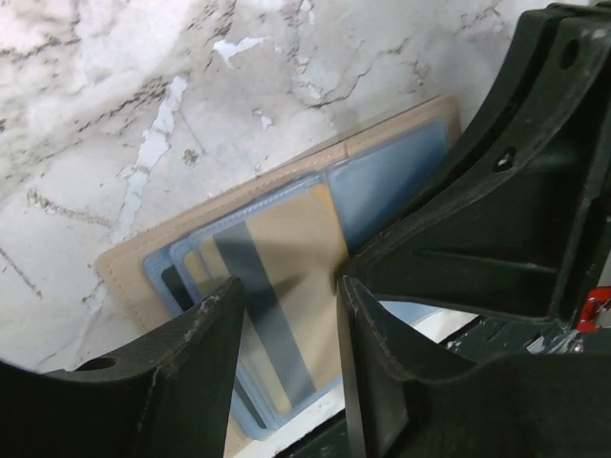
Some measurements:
> Depth ordering question: pixel (252,330) in front of pixel (490,355) relative to the camera?
Yes.
> Compute the norm of the vector from pixel (343,24) to pixel (587,71).
87 millimeters.
> Camera-to-pixel (105,119) range?
131 millimeters.
> the camera and pixel (238,383) less than 300 millimeters apart?
Yes.
